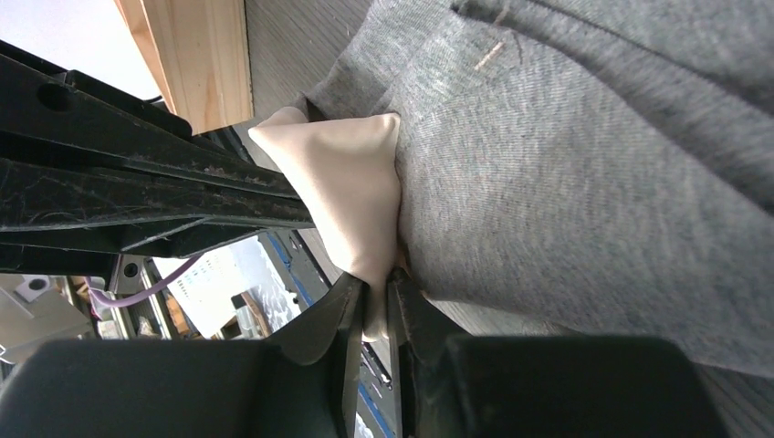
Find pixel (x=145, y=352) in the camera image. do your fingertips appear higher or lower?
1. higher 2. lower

1. higher

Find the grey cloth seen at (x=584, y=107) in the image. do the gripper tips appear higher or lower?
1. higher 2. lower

2. lower

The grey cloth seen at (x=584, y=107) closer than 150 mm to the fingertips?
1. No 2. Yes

2. Yes

